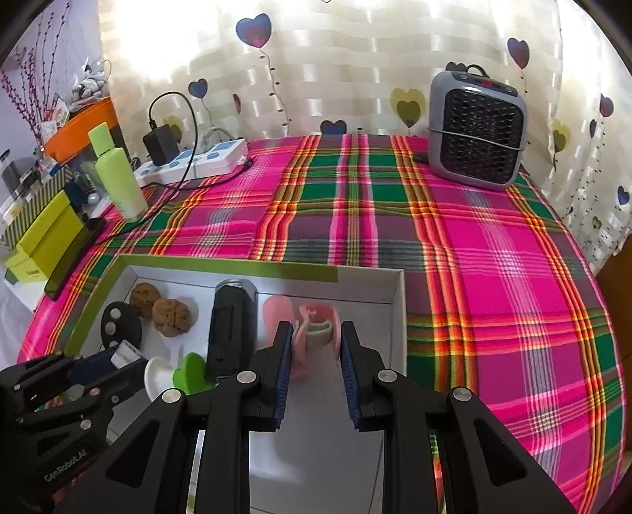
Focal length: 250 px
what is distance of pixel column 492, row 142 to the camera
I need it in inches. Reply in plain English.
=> Pixel column 492, row 142 is at a depth of 7.5 inches.
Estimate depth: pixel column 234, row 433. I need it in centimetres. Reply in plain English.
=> Pixel column 234, row 433 is at a depth of 5.1 centimetres.
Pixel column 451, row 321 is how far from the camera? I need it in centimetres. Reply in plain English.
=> The distance from the camera to pixel column 451, row 321 is 14.1 centimetres.
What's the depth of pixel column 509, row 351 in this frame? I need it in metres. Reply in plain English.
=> In this image, the depth of pixel column 509, row 351 is roughly 0.119 metres.
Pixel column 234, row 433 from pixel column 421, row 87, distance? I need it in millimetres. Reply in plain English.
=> The distance from pixel column 234, row 433 to pixel column 421, row 87 is 467 millimetres.
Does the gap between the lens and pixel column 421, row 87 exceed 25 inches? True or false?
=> False
